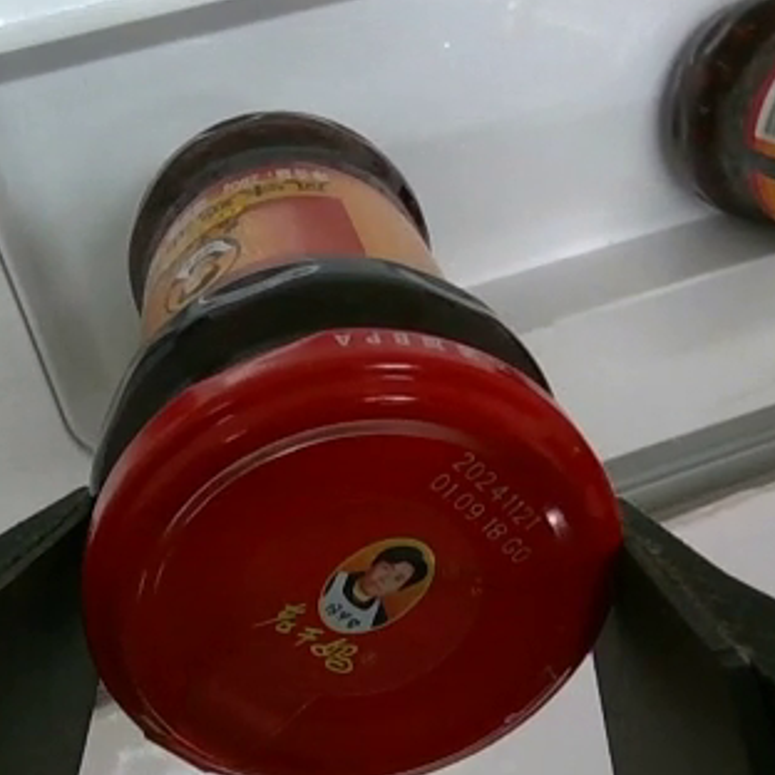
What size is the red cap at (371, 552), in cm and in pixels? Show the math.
True span ≈ 6.5 cm
Endpoints: (96, 656), (601, 466)
Span in the image = √((601 − 96)² + (656 − 466)²) = 540 px
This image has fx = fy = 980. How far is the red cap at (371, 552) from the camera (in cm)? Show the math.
Depth = focal length × true span / span in the image = 980 × 6.5 / 540 = 11.8 cm
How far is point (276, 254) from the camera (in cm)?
14.6
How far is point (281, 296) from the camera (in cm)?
12.8
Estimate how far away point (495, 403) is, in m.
0.112
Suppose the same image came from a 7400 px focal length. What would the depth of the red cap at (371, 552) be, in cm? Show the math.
Depth = focal length × true span / span in the image = 7400 × 6.5 / 540 = 89.1 cm
